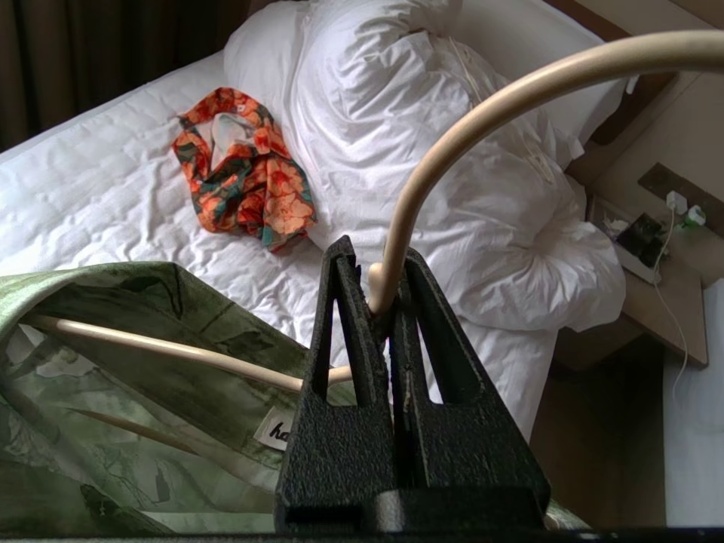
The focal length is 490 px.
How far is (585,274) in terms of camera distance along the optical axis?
115.6 cm

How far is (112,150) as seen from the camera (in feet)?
3.30

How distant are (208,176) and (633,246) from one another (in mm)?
1383

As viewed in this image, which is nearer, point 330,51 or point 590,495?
point 330,51

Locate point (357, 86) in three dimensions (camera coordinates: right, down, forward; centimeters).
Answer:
(-1.2, -36.5, 96.1)

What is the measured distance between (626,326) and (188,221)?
4.725 ft

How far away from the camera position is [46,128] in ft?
5.33

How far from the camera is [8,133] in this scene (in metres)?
1.55

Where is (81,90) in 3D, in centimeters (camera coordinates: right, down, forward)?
(-99.9, -64.4, 167.4)

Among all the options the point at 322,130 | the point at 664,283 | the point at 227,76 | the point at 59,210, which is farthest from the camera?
the point at 664,283

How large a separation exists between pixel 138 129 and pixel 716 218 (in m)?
1.79

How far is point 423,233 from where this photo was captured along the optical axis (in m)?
0.99

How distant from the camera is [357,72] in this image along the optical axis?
956 mm

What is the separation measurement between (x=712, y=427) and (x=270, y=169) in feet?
4.43

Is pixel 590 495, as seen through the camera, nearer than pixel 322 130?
No

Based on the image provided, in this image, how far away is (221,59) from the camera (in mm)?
1320

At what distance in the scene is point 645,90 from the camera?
54.48 inches

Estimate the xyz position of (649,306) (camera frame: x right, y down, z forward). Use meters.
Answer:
(0.894, 0.109, 1.554)

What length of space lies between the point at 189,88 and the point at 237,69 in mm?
131

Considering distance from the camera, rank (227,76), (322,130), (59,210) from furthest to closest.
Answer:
(227,76) > (322,130) > (59,210)

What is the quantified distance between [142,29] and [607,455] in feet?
7.66

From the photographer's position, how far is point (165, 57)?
194.4 centimetres
